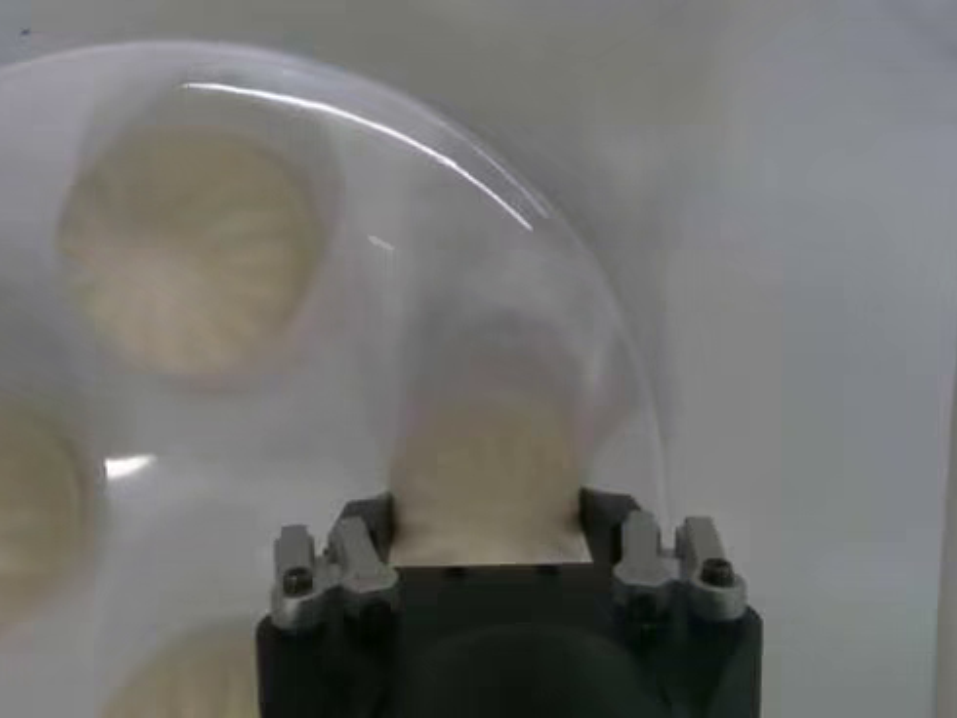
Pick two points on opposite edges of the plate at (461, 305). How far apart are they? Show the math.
Physical size ≈ 19.6 cm
Opposite edges: (79, 51), (265, 598)
Size in pixels = √((265 − 79)² + (598 − 51)²) = 578 px
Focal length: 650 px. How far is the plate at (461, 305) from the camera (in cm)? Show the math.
Distance = focal length × physical size / size in pixels = 650 × 19.6 / 578 = 22.0 cm
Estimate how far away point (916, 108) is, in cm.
28.5
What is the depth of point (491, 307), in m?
0.240
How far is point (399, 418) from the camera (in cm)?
23.8
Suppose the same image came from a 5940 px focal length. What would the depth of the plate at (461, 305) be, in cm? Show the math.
Distance = focal length × physical size / size in pixels = 5940 × 19.6 / 578 = 201.4 cm
